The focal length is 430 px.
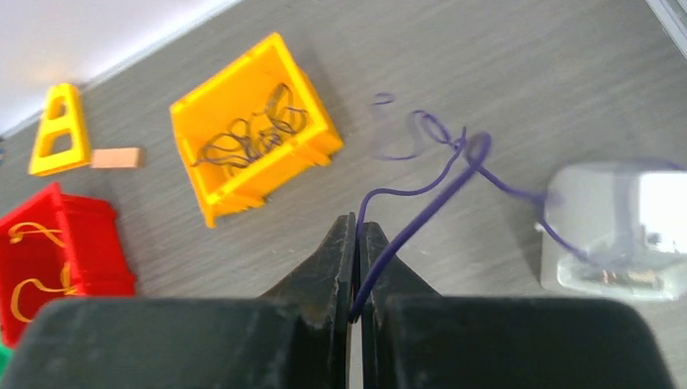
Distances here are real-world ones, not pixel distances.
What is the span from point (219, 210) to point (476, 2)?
0.35 m

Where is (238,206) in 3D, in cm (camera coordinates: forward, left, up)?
(46.4, 11.2, -1.2)

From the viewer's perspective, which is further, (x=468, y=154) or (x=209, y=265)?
(x=209, y=265)

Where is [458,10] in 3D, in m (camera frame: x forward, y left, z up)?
(0.440, -0.122, 0.195)

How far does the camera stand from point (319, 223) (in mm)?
460

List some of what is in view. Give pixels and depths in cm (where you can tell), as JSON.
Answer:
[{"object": "thin dark purple wire", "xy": [430, 217]}, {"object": "white translucent box", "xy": [641, 228], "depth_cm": 18.9}, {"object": "yellow-orange plastic bin", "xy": [270, 178], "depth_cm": 44.6}]

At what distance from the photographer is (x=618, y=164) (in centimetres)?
36.6

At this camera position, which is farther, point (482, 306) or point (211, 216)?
point (211, 216)

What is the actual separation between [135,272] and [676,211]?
1.782 ft

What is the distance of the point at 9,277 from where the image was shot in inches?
20.29

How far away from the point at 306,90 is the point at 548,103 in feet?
0.76

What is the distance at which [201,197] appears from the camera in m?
0.47

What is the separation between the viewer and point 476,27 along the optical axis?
1.412ft

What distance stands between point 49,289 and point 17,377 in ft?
2.06

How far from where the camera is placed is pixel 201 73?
0.55 metres

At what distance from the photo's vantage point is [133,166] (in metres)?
0.55

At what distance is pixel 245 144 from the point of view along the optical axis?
0.50 metres

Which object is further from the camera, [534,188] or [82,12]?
[82,12]
